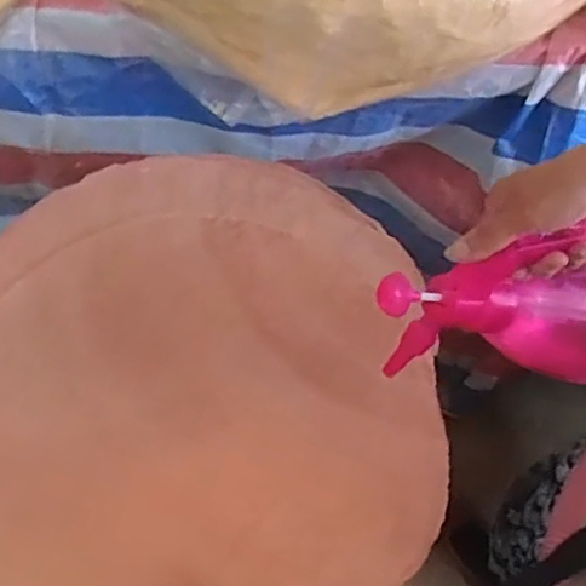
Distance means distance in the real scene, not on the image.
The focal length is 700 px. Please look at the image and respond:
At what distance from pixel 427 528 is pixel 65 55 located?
2.232 ft

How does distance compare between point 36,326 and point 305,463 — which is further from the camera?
point 36,326

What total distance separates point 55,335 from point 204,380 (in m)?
0.173

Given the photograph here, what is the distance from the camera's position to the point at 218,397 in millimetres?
738

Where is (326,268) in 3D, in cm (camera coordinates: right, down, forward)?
(3.8, -2.9, 81.6)

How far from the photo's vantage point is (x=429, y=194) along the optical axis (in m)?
1.019

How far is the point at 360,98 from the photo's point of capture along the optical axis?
791mm

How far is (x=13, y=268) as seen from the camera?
0.803 meters

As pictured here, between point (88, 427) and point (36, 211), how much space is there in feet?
0.957

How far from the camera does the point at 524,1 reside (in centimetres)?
70.4

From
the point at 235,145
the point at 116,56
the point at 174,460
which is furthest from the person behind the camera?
the point at 235,145

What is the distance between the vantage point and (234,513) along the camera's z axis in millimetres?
632

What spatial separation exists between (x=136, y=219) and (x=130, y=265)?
6.1 centimetres

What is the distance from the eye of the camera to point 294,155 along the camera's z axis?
3.120 ft

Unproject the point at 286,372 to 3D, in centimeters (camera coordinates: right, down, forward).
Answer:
(-0.8, 8.7, 76.0)

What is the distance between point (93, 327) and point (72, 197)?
0.575 ft

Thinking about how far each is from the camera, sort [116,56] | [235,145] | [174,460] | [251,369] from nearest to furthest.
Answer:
[174,460], [251,369], [116,56], [235,145]

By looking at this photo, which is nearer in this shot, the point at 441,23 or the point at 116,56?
the point at 441,23

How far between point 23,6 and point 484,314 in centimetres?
66.7

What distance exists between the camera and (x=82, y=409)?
2.323 ft

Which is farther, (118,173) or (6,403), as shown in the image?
(118,173)

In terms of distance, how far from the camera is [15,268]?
31.61 inches

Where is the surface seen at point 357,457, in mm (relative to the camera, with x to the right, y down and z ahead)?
(63, 162, 690)
